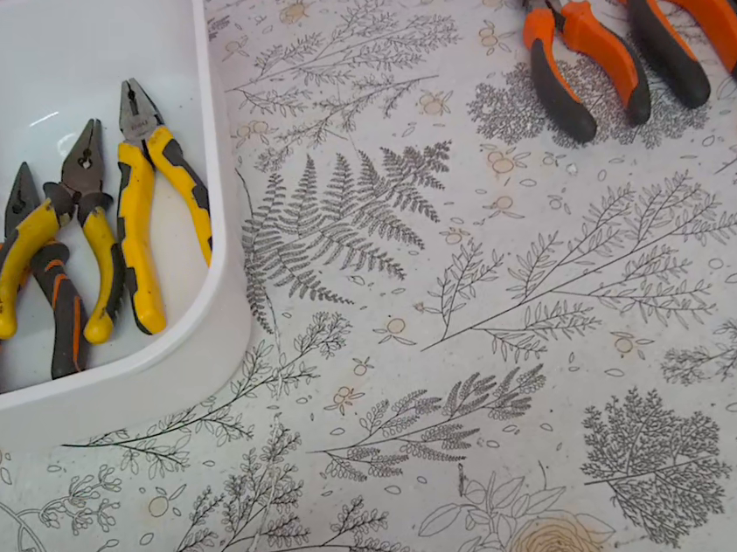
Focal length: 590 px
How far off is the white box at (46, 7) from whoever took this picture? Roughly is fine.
14 inches.
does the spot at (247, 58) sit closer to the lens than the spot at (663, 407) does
No.
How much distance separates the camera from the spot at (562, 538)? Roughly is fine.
8 inches.
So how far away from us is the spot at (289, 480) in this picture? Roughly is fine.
10 inches.
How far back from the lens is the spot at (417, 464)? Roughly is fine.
9 inches.
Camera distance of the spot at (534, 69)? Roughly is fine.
13 inches.
